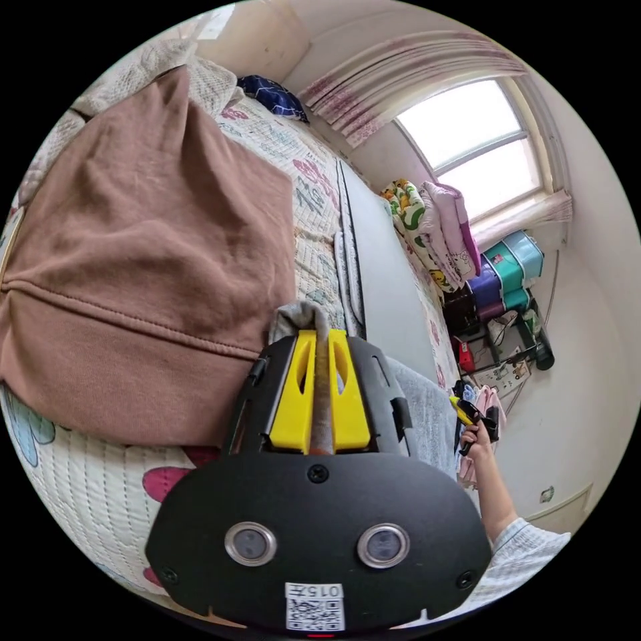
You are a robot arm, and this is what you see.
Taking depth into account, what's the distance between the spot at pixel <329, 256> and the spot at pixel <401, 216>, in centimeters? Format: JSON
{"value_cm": 128.4}

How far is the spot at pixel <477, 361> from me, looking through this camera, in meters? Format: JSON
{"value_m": 2.270}

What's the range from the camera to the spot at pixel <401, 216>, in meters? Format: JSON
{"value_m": 1.271}

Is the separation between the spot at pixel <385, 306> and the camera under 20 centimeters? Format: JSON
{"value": false}

